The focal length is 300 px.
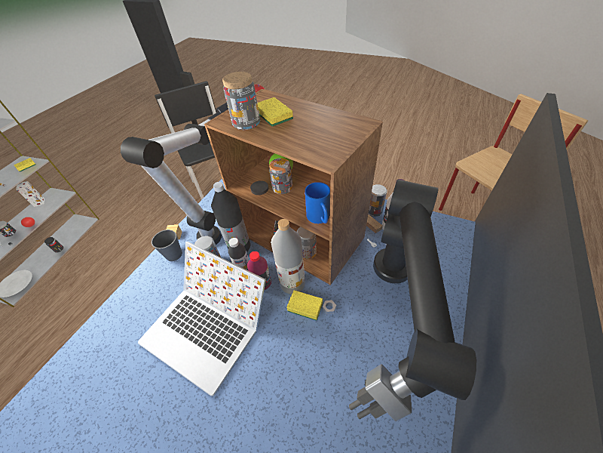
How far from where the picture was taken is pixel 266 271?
0.962 metres

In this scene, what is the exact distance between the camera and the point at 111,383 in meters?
0.849

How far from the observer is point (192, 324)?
940 millimetres

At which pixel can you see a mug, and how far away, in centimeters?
(317,204), 82.1 centimeters

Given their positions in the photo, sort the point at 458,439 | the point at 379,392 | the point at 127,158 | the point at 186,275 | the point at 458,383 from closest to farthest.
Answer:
the point at 458,383 < the point at 379,392 < the point at 458,439 < the point at 127,158 < the point at 186,275

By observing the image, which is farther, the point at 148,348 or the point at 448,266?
the point at 448,266

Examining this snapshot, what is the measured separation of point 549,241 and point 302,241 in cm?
64.7

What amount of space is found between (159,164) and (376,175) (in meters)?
2.292

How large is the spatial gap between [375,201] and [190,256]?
2.307ft

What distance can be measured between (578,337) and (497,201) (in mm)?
657

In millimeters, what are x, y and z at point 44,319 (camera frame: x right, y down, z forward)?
(-1733, 629, 1999)

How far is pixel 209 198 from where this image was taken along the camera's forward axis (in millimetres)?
1347

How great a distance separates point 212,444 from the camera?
740 millimetres

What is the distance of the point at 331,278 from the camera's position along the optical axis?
989mm

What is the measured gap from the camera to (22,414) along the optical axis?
808 millimetres

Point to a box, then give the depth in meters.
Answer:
[373, 224], 1.158 meters

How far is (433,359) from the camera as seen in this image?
1.875 ft

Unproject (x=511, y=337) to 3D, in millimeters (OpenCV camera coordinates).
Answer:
(408, 216, 576)

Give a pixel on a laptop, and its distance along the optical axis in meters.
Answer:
(207,320), 0.946 meters

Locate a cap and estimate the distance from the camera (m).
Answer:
(259, 187), 0.985 m

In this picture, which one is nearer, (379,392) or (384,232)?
(379,392)
